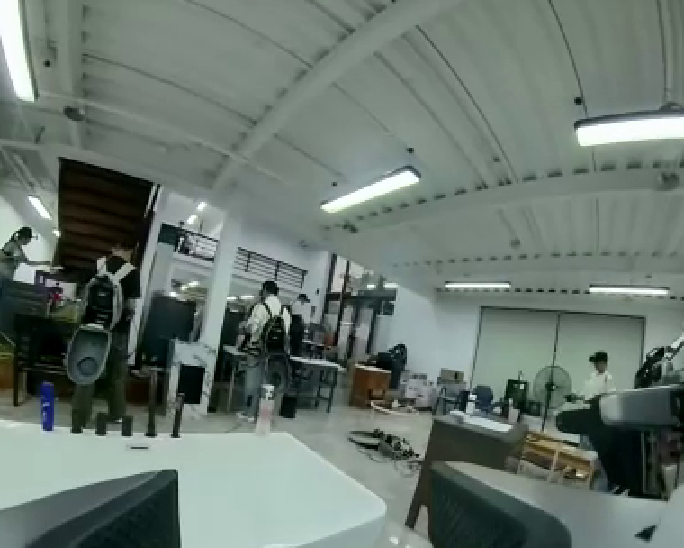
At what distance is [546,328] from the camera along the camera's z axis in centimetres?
418.6

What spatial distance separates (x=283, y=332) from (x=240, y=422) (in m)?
1.136

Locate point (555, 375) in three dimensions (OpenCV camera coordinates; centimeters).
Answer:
(381.1, 156.0, 400.2)

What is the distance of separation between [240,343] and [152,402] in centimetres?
232.8

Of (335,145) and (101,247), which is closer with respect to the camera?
(335,145)

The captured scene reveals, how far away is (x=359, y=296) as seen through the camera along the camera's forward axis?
5252 mm

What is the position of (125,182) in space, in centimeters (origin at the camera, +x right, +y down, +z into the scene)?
(-276.8, -135.7, 296.3)

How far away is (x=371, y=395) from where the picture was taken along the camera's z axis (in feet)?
15.077

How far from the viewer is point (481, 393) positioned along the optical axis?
4.375 meters

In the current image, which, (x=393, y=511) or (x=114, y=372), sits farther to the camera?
(x=114, y=372)

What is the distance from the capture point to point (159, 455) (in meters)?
0.707

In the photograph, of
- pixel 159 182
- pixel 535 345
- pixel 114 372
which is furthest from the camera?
pixel 535 345

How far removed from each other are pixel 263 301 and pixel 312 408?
2.016m

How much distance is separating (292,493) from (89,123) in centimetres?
366.2

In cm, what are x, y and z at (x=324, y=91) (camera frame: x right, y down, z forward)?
(-9.3, -137.9, 194.5)

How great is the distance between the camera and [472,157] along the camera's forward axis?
233.3cm

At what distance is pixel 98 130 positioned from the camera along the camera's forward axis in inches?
85.70

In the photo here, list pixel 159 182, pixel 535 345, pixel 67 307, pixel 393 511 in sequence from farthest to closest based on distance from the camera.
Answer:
pixel 535 345
pixel 159 182
pixel 67 307
pixel 393 511

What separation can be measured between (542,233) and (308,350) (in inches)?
151.23

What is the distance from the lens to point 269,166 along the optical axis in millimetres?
2944

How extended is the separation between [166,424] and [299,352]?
235.8 centimetres

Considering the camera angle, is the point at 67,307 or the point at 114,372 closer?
the point at 114,372

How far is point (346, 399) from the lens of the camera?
4802mm
